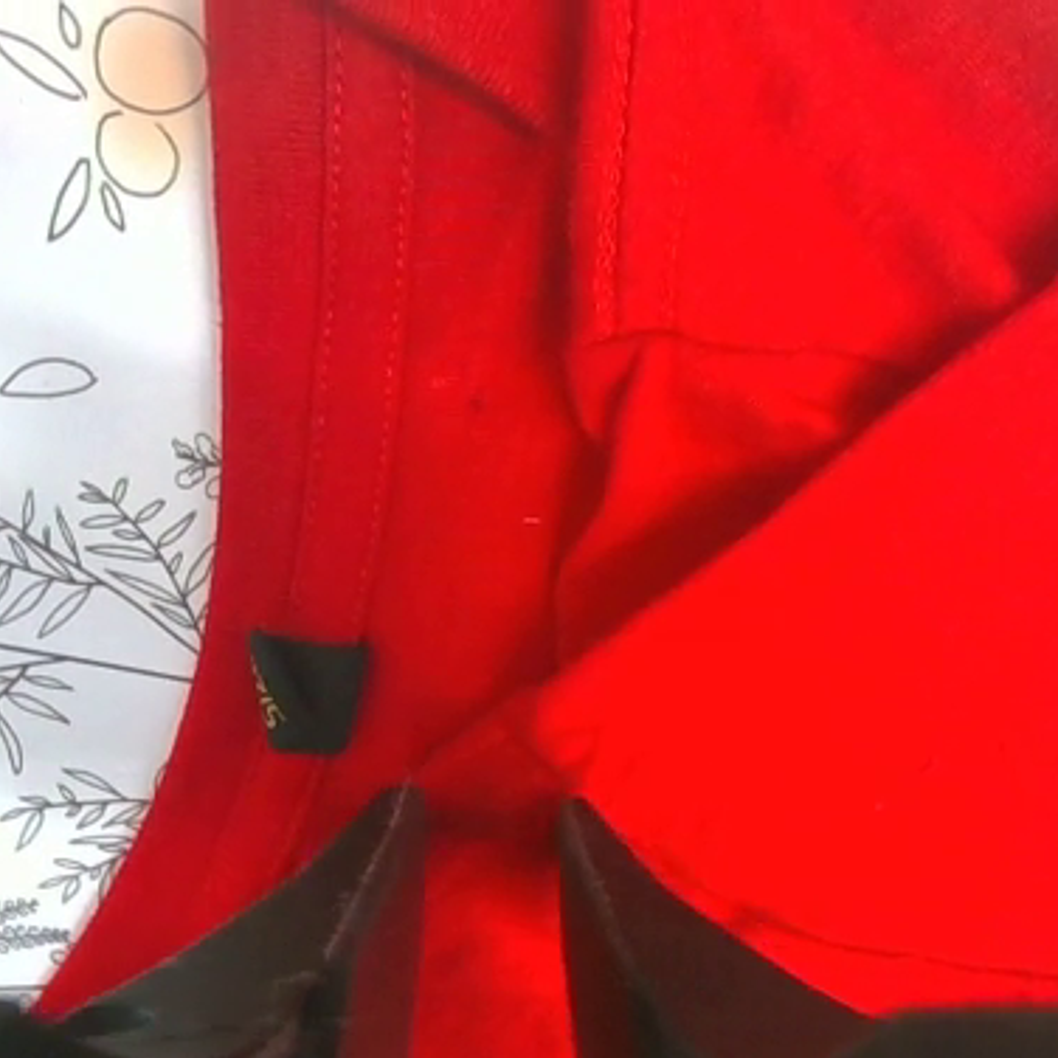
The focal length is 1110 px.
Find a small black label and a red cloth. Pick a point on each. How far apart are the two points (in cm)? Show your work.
Small black label: pixel (310, 682), depth ≈ 14.8 cm
Red cloth: pixel (831, 437), depth ≈ 13.6 cm
Difference across the image ≈ 7.3 cm
Depth difference = 14.8 - 13.6 = 1.2 cm
Total distance = √(difference across the image² + depth difference²) = √(7.3² + 1.2²) = 7.4 cm
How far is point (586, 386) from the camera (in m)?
0.132
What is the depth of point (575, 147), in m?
0.122
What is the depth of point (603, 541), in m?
0.143
